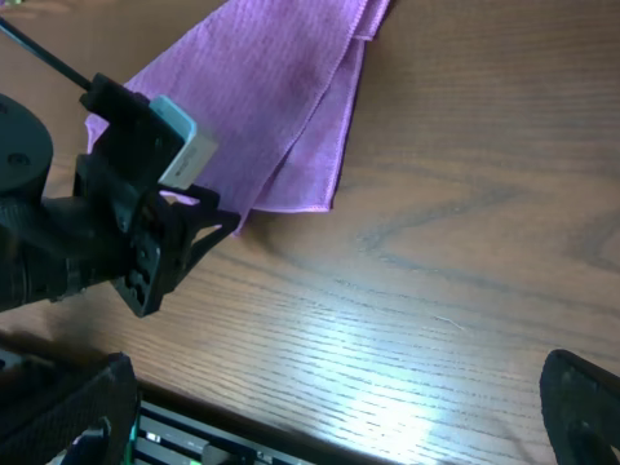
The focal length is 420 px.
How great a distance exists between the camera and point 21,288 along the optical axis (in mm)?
218

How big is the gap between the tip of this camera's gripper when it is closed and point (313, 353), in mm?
241

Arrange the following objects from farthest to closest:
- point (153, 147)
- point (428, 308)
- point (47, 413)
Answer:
point (428, 308)
point (153, 147)
point (47, 413)

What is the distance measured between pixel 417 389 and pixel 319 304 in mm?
94

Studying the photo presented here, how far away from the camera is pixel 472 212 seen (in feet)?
0.90

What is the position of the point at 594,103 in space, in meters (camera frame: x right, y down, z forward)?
(0.173, -0.078, 0.243)

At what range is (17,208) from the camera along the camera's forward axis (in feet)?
0.57

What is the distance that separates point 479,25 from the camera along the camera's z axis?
0.900 ft

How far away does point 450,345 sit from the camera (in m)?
0.28

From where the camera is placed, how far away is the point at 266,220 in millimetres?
350

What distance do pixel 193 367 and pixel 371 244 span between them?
0.667ft

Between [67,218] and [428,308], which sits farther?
[428,308]

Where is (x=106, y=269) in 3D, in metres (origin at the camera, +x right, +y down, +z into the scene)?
(-0.119, 0.022, 0.251)

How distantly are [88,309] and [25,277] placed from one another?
0.844 ft

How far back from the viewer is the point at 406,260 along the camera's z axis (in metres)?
0.29

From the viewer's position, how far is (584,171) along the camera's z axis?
24.5 centimetres

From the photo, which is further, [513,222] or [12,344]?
[12,344]

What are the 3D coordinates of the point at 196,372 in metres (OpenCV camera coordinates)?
(-0.101, 0.126, 0.382)

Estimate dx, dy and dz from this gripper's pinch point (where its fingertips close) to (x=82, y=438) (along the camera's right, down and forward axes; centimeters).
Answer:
(-5.0, 0.6, -1.0)

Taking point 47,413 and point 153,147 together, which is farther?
point 153,147

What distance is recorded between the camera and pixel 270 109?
0.35m

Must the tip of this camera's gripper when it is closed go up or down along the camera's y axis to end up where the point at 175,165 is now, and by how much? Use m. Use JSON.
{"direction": "up", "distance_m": 0.072}

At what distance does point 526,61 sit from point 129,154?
0.25 m

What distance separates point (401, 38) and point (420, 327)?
20.8 cm

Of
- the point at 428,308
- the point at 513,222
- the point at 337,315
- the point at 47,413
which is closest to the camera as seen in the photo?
the point at 47,413

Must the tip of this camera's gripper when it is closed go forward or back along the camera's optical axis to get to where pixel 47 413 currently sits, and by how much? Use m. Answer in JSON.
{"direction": "back", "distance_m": 0.025}

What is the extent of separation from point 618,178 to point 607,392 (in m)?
0.22
